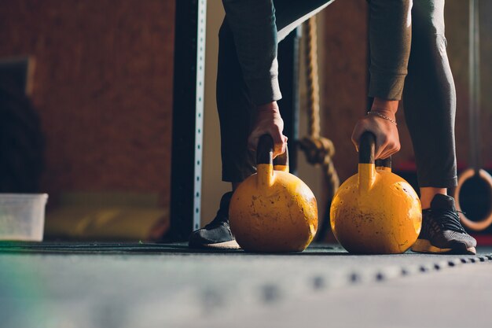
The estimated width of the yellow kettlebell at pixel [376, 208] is 0.2 meters.
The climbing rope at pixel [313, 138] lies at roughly 3.7 meters from the camera.
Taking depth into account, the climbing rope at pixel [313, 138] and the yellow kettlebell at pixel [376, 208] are 1.3 meters apart.
